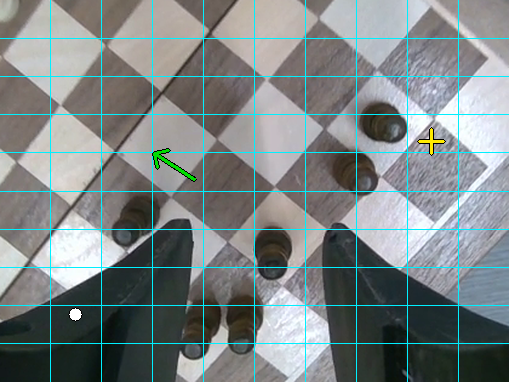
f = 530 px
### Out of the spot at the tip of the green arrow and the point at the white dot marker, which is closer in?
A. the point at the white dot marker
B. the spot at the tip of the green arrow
A

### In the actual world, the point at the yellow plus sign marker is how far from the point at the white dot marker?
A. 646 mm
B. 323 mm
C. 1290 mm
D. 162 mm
D

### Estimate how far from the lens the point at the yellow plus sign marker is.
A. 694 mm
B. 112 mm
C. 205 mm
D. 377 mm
C

